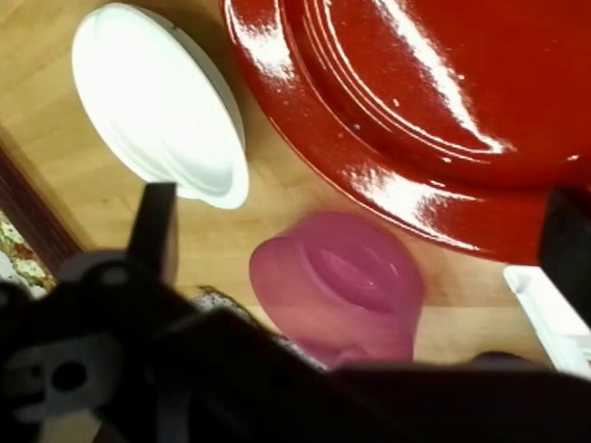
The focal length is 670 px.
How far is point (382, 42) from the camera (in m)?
0.336
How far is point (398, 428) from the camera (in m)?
0.073
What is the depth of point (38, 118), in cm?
61.5
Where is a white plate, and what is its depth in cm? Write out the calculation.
Pixel: (160, 106)
Opposite edges: (89, 15), (240, 204)
Apparent span = √((240 - 89)² + (204 - 15)²) = 242 px
Physical span ≈ 16.3 cm
Distance from the camera = focal length × physical span / apparent span = 670 × 16.3 / 242 = 45.1 cm
